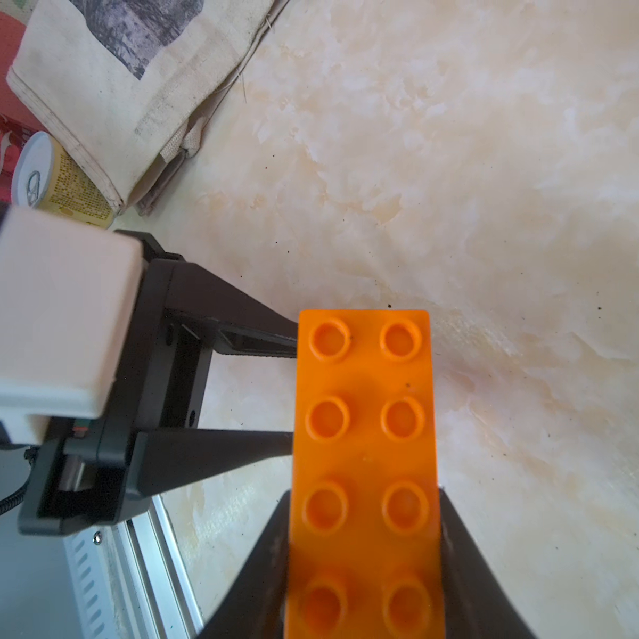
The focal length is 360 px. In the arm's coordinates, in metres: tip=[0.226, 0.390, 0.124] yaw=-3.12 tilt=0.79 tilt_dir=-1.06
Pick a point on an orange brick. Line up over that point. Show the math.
Orange brick: pixel (365, 575)
Going straight down, the gripper lands at: (361, 512)
Error right in the image ≈ 0.013 m
Error up in the image ≈ -0.002 m
Image right, in the arm's axes = (cos(yaw), sin(yaw)) = (cos(-3.12), sin(-3.12)) = (-1.000, -0.022)
Image up, in the arm's axes = (-sin(yaw), cos(yaw)) = (0.022, -1.000)
Move = error right × image right + error up × image up = 0.013 × (-1.000, -0.022) + (-0.002) × (0.022, -1.000) = (-0.013, 0.002) m
New position = tip + move = (0.226, 0.390) + (-0.013, 0.002) = (0.213, 0.392) m
Length of the move = √((-0.013)² + 0.002²) = 0.013 m
Lined up to begin with (within 0.02 m)? 0.013 < 0.02, so yes
